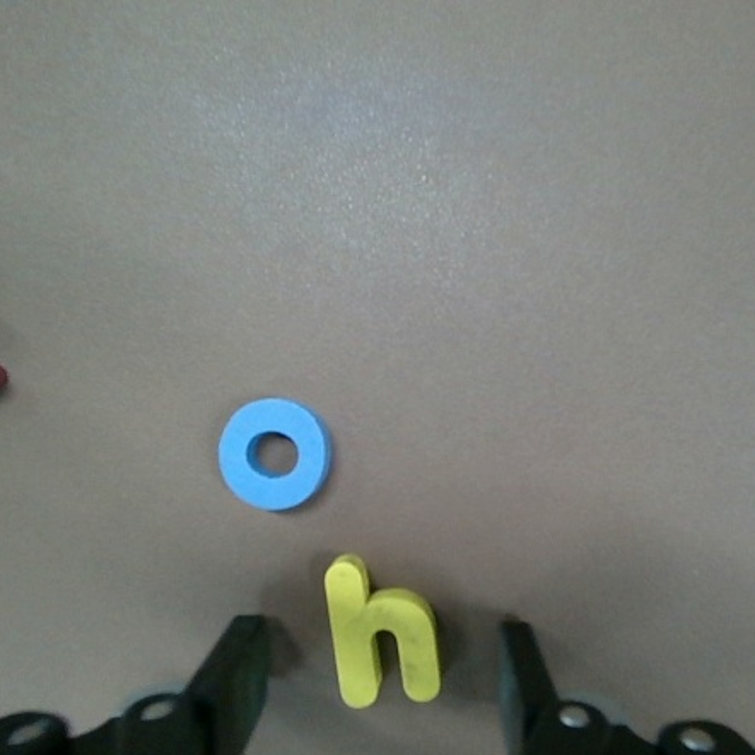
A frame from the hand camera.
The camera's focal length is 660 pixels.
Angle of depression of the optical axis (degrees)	82
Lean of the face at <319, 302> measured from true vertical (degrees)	90
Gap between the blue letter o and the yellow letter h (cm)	1.5
